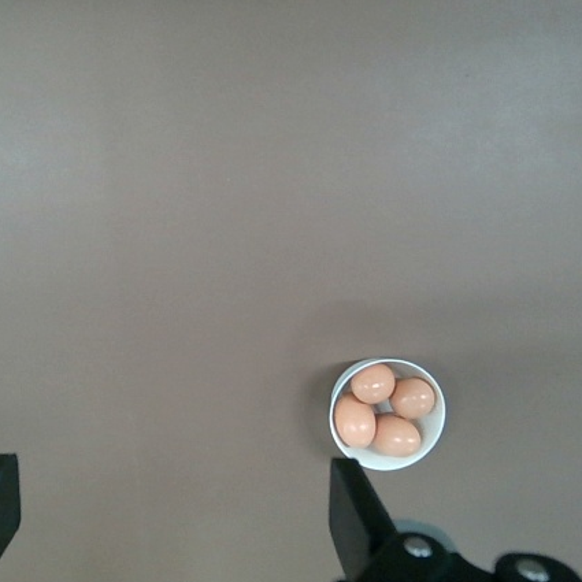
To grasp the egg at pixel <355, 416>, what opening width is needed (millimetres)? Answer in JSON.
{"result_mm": 40}
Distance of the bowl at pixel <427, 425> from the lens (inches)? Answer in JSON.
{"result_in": 22.0}
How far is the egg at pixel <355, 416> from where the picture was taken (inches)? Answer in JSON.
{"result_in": 21.3}
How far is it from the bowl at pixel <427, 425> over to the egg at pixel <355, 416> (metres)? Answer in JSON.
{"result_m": 0.084}
